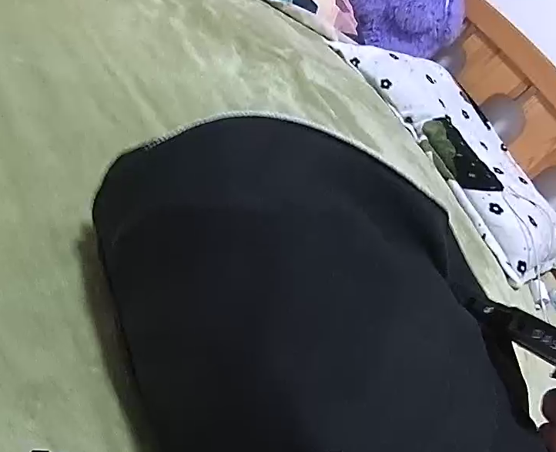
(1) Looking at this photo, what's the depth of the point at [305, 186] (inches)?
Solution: 8.2 in
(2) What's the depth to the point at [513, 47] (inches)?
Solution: 44.8 in
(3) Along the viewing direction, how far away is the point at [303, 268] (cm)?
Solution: 18.3 cm
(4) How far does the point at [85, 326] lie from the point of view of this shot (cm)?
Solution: 19.8 cm
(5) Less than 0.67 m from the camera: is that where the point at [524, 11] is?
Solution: No
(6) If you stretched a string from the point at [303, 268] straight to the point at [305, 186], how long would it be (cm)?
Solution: 4.2 cm
